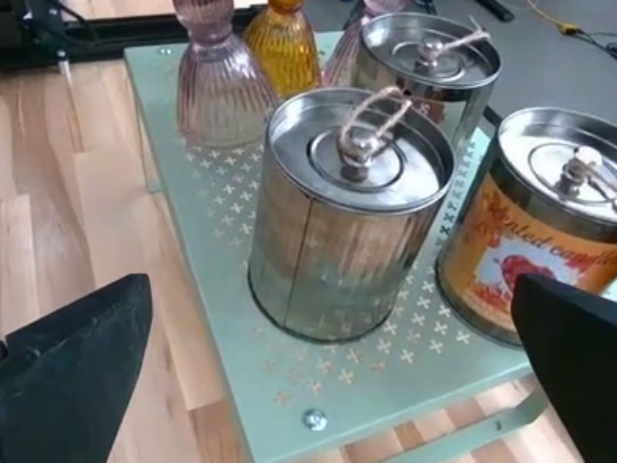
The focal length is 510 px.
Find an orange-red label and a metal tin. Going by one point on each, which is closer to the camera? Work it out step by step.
Orange-red label: at (506, 244), depth ~ 21.6 cm
Metal tin: at (345, 211), depth ~ 18.0 cm
Compare the depths: 18.0 < 21.6
Answer: metal tin
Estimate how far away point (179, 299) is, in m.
0.415
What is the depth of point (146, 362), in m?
0.375
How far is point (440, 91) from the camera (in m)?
0.242
